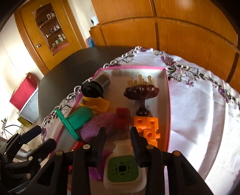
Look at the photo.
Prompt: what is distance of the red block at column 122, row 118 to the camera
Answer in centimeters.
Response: ~14.9 centimeters

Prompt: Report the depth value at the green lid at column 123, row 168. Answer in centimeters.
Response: ~8.6 centimeters

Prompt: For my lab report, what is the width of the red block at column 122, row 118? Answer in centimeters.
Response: ~2.4 centimeters

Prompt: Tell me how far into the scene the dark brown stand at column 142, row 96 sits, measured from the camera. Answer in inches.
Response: ~5.8 inches

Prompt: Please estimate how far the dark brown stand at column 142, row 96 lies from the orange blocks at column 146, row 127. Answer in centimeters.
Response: ~5.1 centimeters

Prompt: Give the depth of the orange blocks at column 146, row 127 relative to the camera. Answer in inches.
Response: ~5.2 inches

